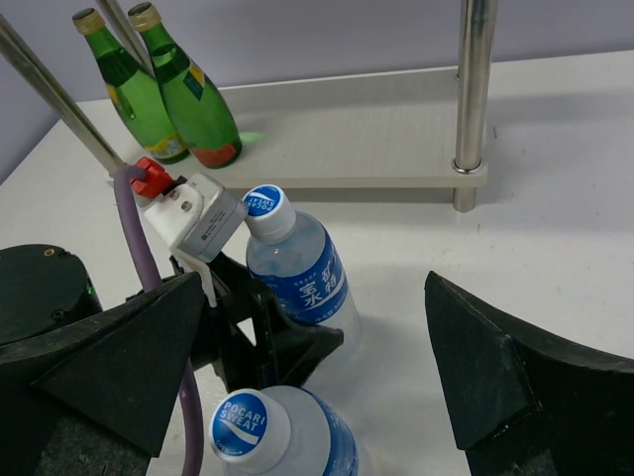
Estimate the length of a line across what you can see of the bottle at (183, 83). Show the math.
Real size ≈ 5.1 cm
Opposite edges: (163, 95), (203, 73)
Size in pixels = √((203 − 163)² + (95 − 73)²) = 46 px
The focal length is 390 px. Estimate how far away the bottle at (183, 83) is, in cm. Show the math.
Distance = focal length × real size ÷ size in pixels = 390 × 5.1 ÷ 46 = 43.2 cm
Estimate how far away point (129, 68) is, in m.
0.44
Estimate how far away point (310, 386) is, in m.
0.37
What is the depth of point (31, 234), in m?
0.61
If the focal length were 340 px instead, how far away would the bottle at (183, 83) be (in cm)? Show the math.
Distance = focal length × real size ÷ size in pixels = 340 × 5.1 ÷ 46 = 37.7 cm
